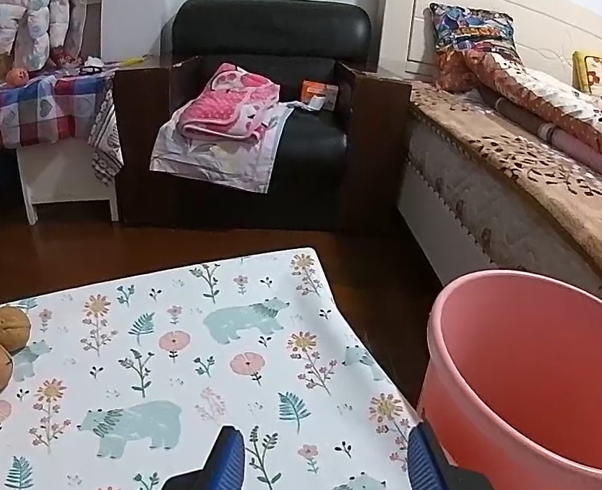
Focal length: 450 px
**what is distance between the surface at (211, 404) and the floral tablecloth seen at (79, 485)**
9.7 centimeters.

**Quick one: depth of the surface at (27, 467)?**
20.1 centimeters.

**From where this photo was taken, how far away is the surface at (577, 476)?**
18.0 centimeters.

